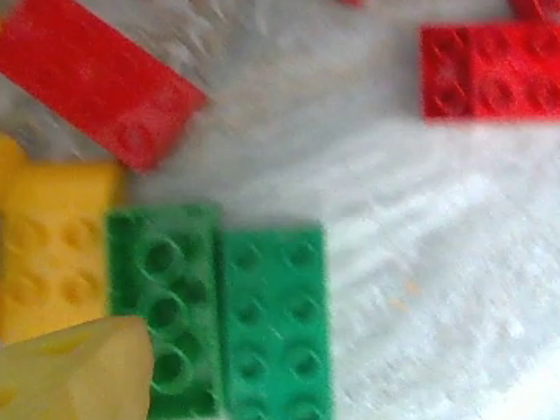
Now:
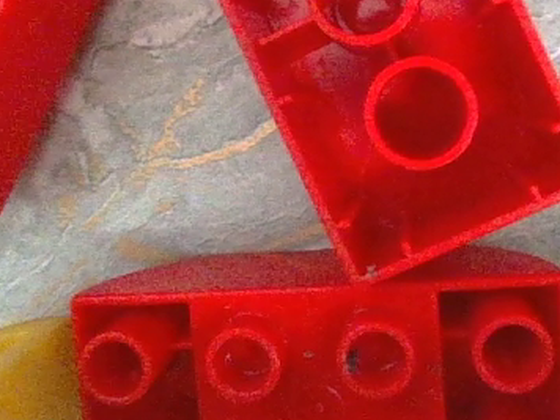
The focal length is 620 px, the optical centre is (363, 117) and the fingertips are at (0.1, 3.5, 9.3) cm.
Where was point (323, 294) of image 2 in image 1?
[525, 24]
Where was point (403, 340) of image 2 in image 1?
[559, 40]
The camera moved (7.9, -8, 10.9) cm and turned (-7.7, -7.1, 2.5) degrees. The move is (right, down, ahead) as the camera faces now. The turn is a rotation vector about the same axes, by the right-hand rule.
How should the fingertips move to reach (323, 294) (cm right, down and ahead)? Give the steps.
Same point in image 1: (525, 24)
Lens distortion: small
Corrected for the turn = (525, 24) rotated by (7.7, 7.1, -2.5) degrees = (611, -79)
Parallax in y = -79 − 294 = -373 px
Pixels from centre = -79 − 117 = -196 px
Depth = (focal length × move down − pixels from centre × move ahead) / parallax = (620 × (-8) − (-196) × 10.9) / (-373) = (-4960 − (-2136.4)) / (-373) = -2823.6 / (-373) = 7.6 cm
Right of the camera = (x − centre x) × depth / focal length = (323 − 363) × 7.6 / 620 = -0.5 cm
Down from the camera = (y − centre y) × depth / focal length = (294 − 117) × 7.6 / 620 = 2.2 cm
Offset = (right, down, depth) − fingertips = (-0.5, 2.2, 7.6) − (0.1, 3.5, 9.3) = (-0.6, -1.3, -1.7) cm
Between the fingers? no
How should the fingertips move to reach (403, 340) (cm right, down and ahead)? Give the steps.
Same point in image 1: (559, 40)
Lens distortion: small
Corrected for the turn = (559, 40) rotated by (7.7, 7.1, -2.5) degrees = (649, -64)
Parallax in y = -64 − 340 = -404 px
Pixels from centre = -64 − 117 = -181 px
Depth = (focal length × move down − pixels from centre × move ahead) / parallax = (620 × (-8) − (-181) × 10.9) / (-404) = (-4960 − (-1972.9)) / (-404) = -2987.1 / (-404) = 7.4 cm
Right of the camera = (x − centre x) × depth / focal length = (403 − 363) × 7.4 / 620 = 0.5 cm
Down from the camera = (y − centre y) × depth / focal length = (340 − 117) × 7.4 / 620 = 2.7 cm
Offset = (right, down, depth) − fingertips = (0.5, 2.7, 7.4) − (0.1, 3.5, 9.3) = (0.4, -0.8, -1.9) cm
Between the fingers? maybe
